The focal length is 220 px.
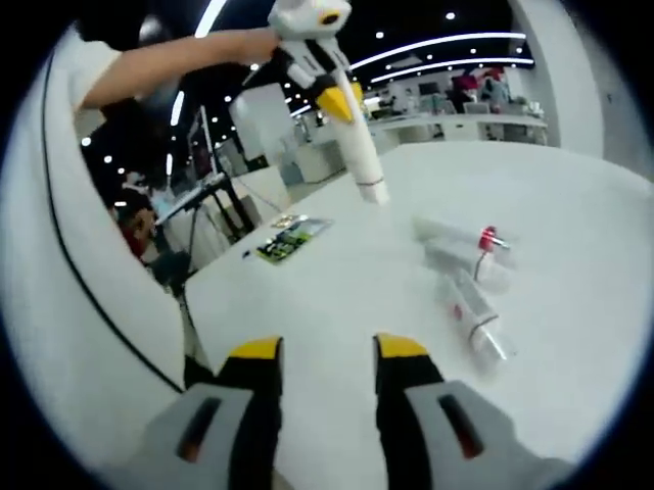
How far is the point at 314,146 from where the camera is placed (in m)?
3.521

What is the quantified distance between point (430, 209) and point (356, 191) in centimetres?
25.5

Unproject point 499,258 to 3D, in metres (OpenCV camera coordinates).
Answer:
(0.189, 0.018, 0.181)

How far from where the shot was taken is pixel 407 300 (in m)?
0.219

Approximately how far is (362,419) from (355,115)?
299mm

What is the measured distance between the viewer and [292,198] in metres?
3.472

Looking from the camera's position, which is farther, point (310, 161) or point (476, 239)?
point (310, 161)

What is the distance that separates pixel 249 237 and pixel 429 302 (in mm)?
483

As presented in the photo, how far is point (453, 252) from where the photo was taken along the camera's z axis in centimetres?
21.4

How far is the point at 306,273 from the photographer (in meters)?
0.330

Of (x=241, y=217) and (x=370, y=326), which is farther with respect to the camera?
(x=241, y=217)

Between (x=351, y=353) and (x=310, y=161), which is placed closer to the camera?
(x=351, y=353)

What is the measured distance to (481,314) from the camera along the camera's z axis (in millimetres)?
136

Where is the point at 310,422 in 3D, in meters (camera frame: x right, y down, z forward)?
(-0.016, 0.154, 0.135)

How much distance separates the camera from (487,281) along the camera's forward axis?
0.178 meters

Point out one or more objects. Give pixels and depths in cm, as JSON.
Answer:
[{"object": "flat printed card", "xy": [289, 239], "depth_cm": 45.1}, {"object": "white bottle", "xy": [359, 158], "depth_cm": 24.4}]

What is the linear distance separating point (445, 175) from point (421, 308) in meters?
0.431

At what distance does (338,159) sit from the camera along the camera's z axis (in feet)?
12.667
